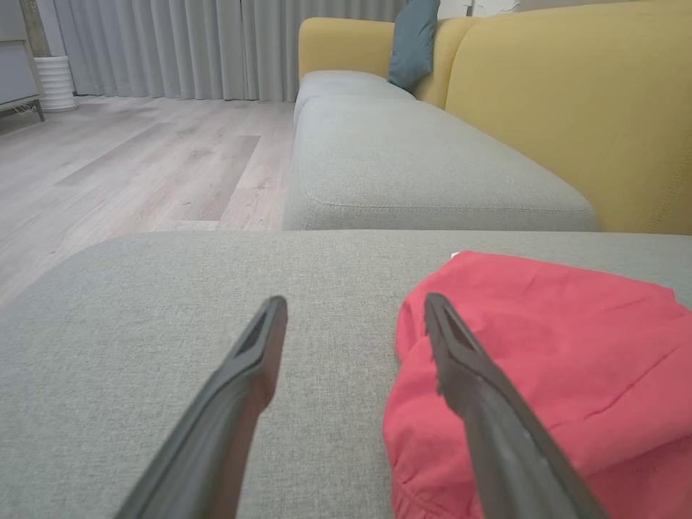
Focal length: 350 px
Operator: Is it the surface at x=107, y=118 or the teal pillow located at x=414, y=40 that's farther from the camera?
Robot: The surface at x=107, y=118
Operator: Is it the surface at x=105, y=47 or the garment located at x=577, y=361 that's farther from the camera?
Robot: The surface at x=105, y=47
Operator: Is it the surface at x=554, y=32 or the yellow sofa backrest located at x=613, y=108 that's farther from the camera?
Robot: The surface at x=554, y=32
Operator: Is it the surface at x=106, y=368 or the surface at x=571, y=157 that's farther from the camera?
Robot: The surface at x=571, y=157
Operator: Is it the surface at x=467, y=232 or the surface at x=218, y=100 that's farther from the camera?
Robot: The surface at x=218, y=100
